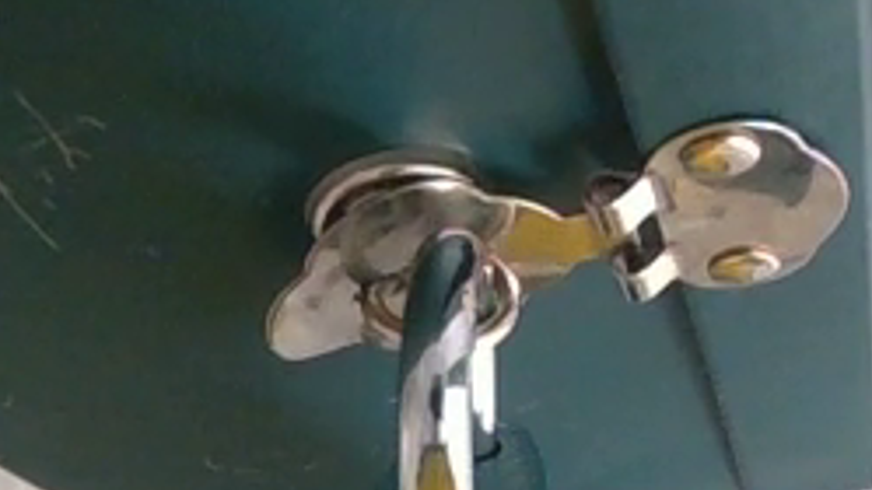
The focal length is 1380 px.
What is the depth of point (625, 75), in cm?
8.0
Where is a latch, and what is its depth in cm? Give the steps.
Position in the image: (733, 204)
Endpoints: (306, 259), (846, 208)
Apparent size = sqrt((846 - 306)**2 + (259 - 208)**2) = 542 px
True size ~ 3.6 cm
Distance = focal length * true size / apparent size = 1380 * 3.6 / 542 = 9.2 cm
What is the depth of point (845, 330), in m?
0.11
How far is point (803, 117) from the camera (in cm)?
8.4
